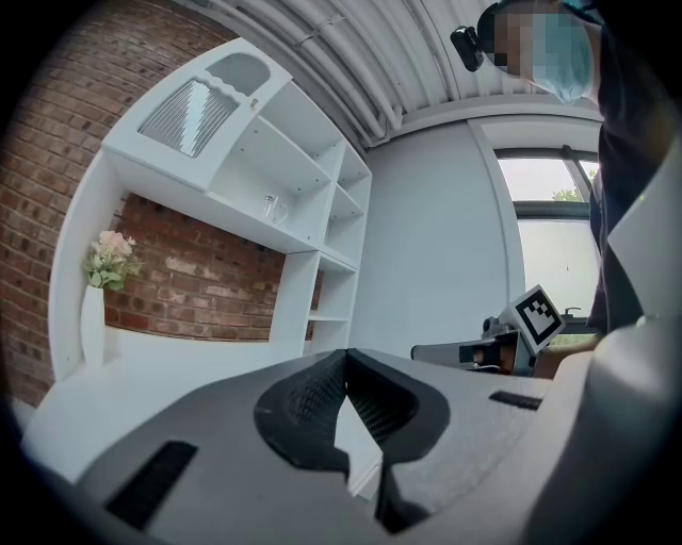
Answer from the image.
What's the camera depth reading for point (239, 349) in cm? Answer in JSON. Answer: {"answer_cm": 56.9}
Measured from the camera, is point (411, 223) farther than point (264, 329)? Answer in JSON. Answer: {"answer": true}
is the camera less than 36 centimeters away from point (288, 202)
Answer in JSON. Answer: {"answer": false}
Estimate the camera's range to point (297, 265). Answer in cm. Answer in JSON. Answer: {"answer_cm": 66.8}
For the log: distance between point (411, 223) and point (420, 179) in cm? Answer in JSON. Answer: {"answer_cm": 41.3}
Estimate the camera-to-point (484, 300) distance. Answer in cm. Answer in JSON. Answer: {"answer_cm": 69.7}
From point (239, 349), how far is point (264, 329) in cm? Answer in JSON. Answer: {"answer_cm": 18.0}
